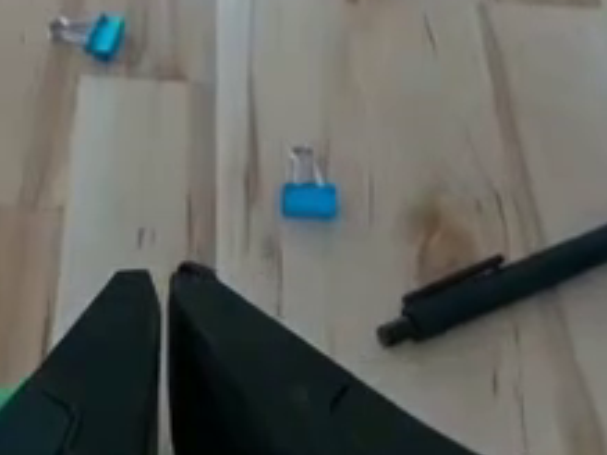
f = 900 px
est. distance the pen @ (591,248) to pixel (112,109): 14.5 cm
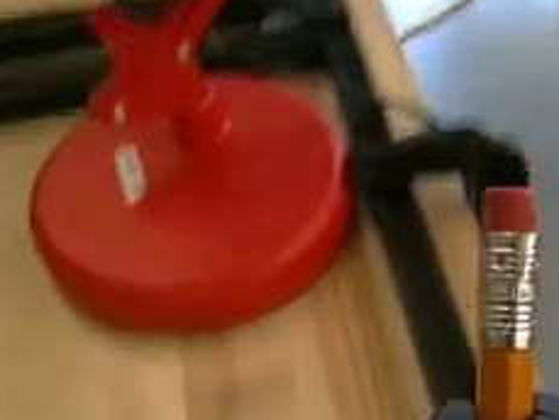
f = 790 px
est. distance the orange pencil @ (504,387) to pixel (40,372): 28.1 cm
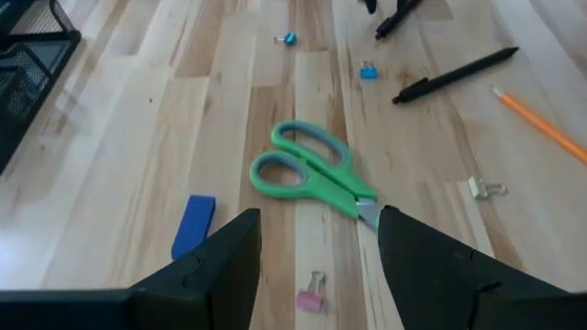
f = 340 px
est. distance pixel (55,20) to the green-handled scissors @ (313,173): 39.0 cm
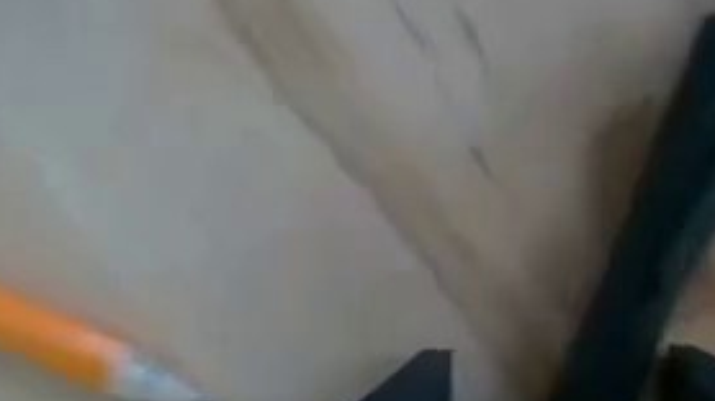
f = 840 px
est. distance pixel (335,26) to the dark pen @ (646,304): 5.1 cm
